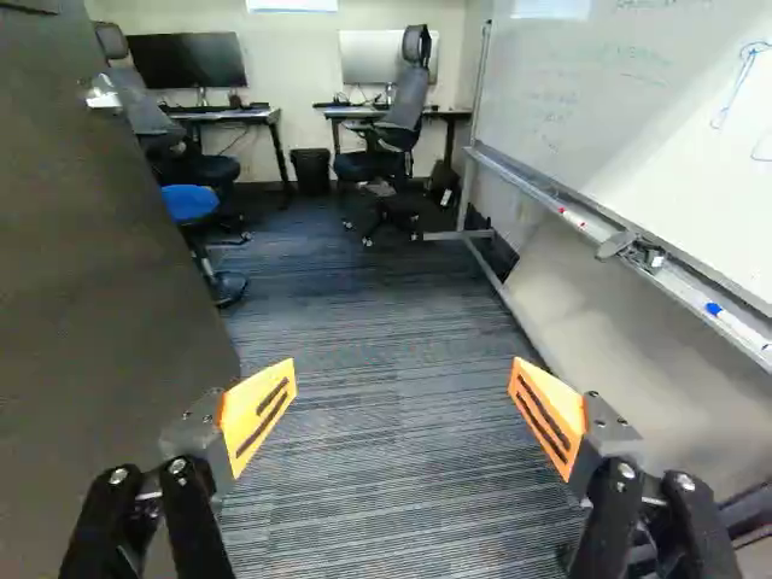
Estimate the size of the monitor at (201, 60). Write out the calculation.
Physical size ≈ 79.0 cm
Edge pixels: (135, 62), (242, 59)
Apparent size = √((242 - 135)² + (62 - 59)²) = 107 px
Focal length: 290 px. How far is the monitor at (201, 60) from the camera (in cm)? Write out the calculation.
Distance from the camera = focal length · physical size / apparent size = 290 · 79.0 / 107 = 214.1 cm
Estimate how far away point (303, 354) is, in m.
1.322
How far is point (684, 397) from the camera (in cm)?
76.3
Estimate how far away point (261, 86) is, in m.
2.496
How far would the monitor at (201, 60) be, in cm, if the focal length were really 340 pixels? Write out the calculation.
Distance from the camera = focal length · physical size / apparent size = 340 · 79.0 / 107 = 251.0 cm
